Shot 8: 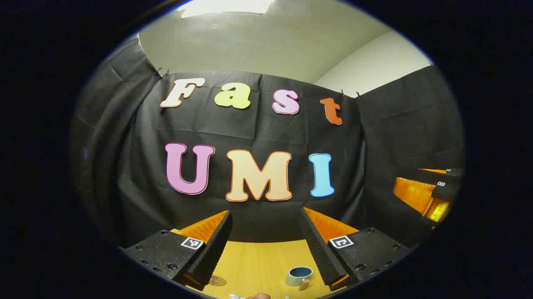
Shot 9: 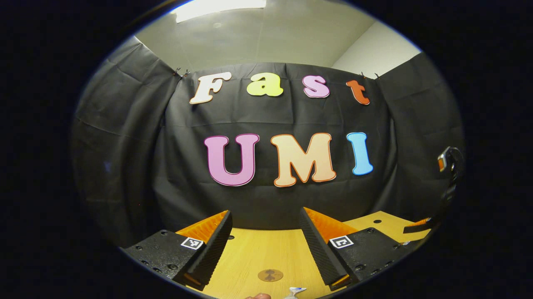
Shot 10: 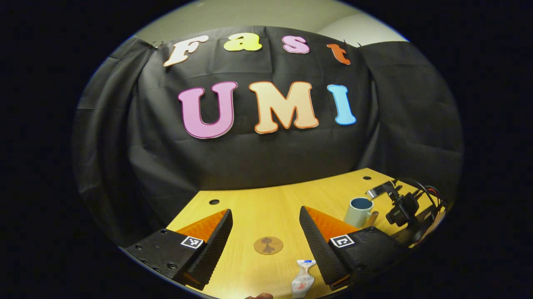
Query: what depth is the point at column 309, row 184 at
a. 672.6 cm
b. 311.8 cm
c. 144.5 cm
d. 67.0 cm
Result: d.
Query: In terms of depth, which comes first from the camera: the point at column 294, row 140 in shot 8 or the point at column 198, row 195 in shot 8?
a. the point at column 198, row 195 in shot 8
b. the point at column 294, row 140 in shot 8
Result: a.
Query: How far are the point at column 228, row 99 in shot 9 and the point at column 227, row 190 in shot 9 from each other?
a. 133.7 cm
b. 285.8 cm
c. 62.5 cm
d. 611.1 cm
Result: c.
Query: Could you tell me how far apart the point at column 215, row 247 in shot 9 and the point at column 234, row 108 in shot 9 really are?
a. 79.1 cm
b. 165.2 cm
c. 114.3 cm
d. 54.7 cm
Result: a.
